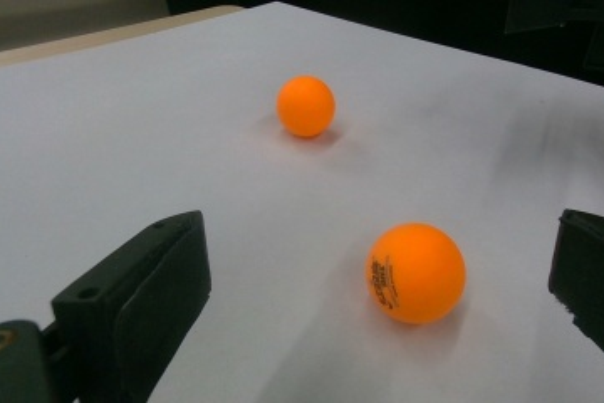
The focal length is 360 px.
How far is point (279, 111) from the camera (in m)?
0.242
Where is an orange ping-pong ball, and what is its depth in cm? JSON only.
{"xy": [415, 271], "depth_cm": 13.1}
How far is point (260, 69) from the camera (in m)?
0.341
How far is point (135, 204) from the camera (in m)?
0.194
